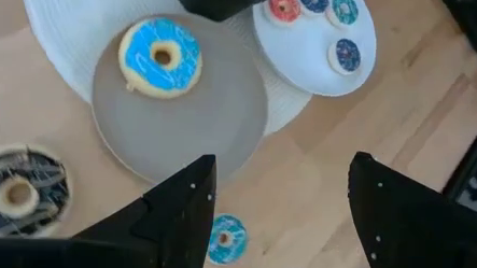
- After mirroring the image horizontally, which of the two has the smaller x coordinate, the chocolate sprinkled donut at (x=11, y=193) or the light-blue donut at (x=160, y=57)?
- the light-blue donut
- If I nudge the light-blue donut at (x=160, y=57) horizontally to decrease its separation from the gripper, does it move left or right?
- right
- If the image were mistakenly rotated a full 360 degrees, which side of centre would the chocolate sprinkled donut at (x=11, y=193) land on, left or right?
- left
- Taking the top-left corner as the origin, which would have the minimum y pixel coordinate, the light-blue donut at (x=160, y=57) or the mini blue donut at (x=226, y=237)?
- the light-blue donut
